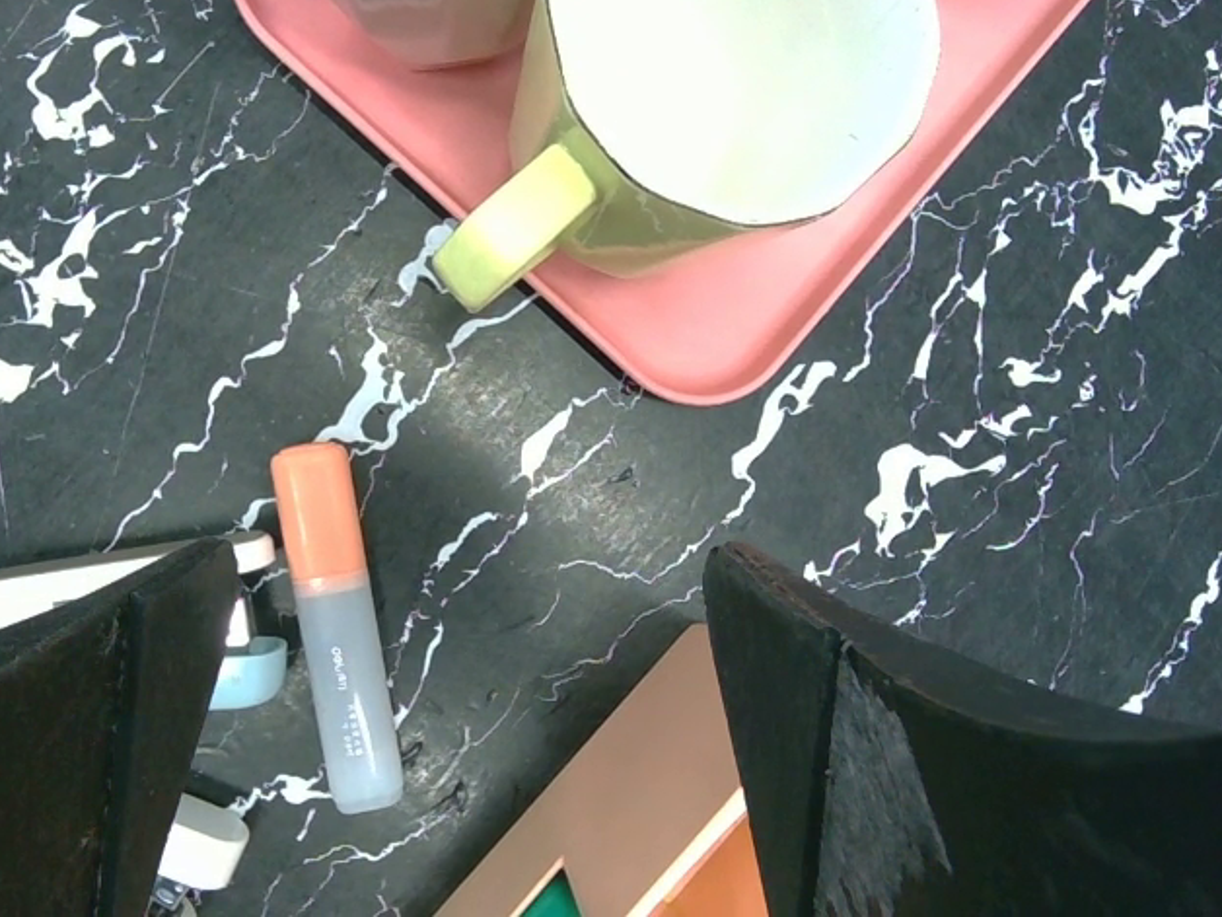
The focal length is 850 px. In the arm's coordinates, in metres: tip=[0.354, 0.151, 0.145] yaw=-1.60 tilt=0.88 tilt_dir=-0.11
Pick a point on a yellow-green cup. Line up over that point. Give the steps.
Yellow-green cup: pixel (734, 102)
Going straight down, the gripper lands at: (441, 512)
Offset right in the image ≈ 0.054 m
Offset up in the image ≈ 0.088 m
Image right, in the arm's axes = (cos(yaw), sin(yaw)) = (cos(-1.60), sin(-1.60)) = (-0.029, -1.000)
Image up, in the arm's axes = (-sin(yaw), cos(yaw)) = (1.000, -0.029)
Move = offset right × image right + offset up × image up = 0.054 × (-0.029, -1.000) + 0.088 × (1.000, -0.029) = (0.086, -0.057) m
Target = tip + move = (0.354, 0.151) + (0.086, -0.057) = (0.440, 0.094) m
Length of the move = √(0.086² + (-0.057)²) = 0.103 m
Lined up to begin with (within 0.02 m)? 0.103 ≥ 0.02, so no
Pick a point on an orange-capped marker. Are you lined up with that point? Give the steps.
Orange-capped marker: pixel (335, 643)
Going straight down, the gripper lands at: (441, 512)
Offset right in the image ≈ -0.034 m
Offset up in the image ≈ -0.040 m
Image right, in the arm's axes = (cos(yaw), sin(yaw)) = (cos(-1.60), sin(-1.60)) = (-0.029, -1.000)
Image up, in the arm's axes = (-sin(yaw), cos(yaw)) = (1.000, -0.029)
Move = offset right × image right + offset up × image up = -0.034 × (-0.029, -1.000) + (-0.040) × (1.000, -0.029) = (-0.039, 0.035) m
Target = tip + move = (0.354, 0.151) + (-0.039, 0.035) = (0.315, 0.186) m
Length of the move = √((-0.039)² + 0.035²) = 0.052 m
Lined up (within 0.02 m)? 0.052 ≥ 0.02, so no
